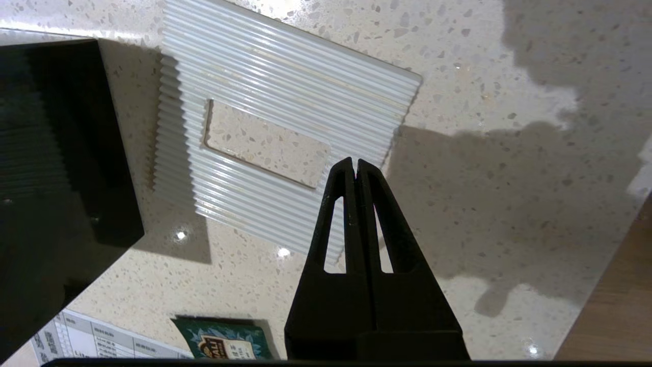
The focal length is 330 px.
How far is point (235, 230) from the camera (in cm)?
22.1
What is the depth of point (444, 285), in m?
0.205
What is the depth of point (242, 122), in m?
0.184
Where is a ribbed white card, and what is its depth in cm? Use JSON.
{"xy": [285, 102], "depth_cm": 17.2}
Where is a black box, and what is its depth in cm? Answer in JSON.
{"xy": [56, 168], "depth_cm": 16.6}
